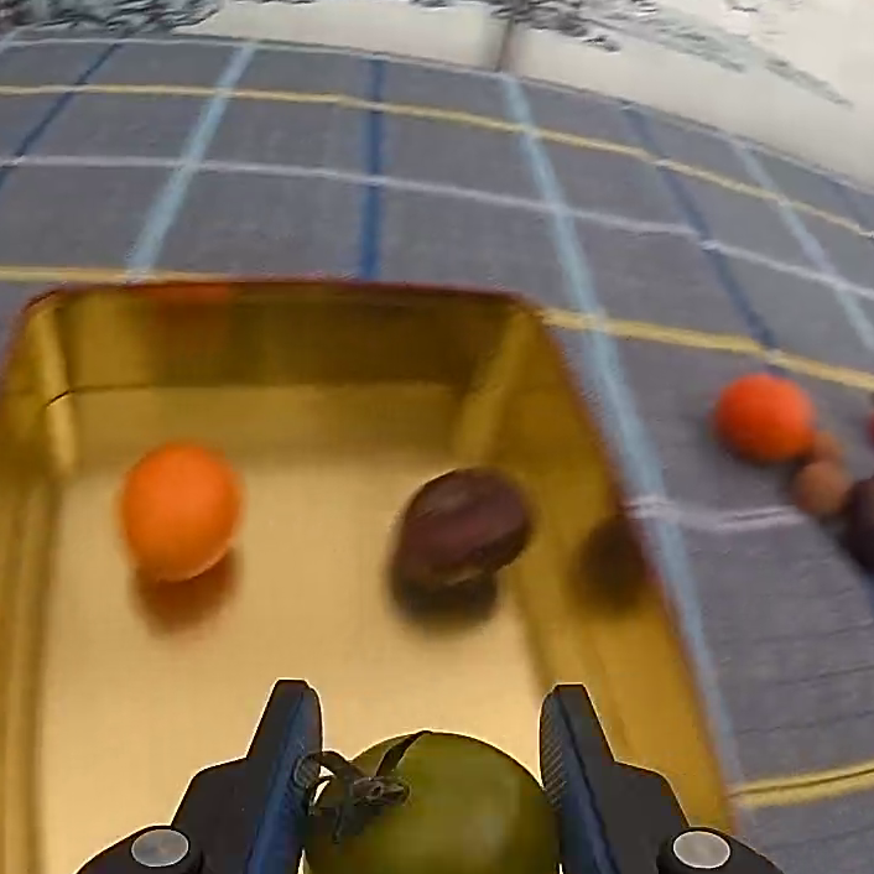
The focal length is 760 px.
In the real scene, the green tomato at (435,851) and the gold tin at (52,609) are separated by 0.160 m, point to point.
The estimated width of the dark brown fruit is 0.041 m.
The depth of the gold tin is 0.205 m.
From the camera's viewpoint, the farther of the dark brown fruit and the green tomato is the dark brown fruit.
